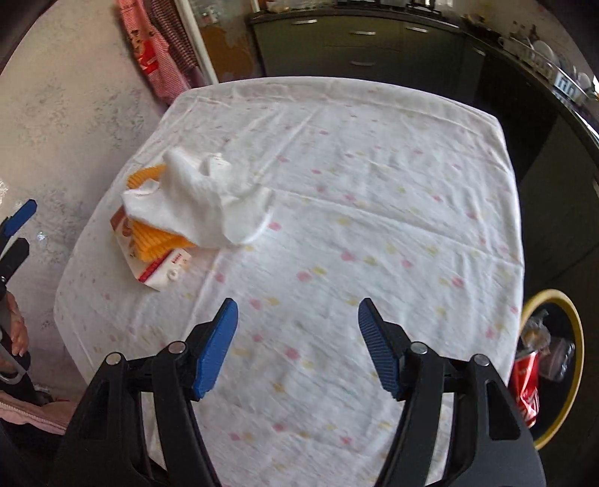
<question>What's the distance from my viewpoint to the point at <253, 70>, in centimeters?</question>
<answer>110.1 cm.</answer>
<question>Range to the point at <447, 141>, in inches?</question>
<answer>8.8 in.</answer>
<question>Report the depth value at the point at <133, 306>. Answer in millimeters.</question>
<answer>189 mm.</answer>
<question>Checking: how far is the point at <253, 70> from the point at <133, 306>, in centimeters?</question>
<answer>146.5 cm.</answer>
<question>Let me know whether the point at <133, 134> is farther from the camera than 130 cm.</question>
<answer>No.</answer>
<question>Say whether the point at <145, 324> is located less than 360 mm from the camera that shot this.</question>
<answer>Yes.</answer>
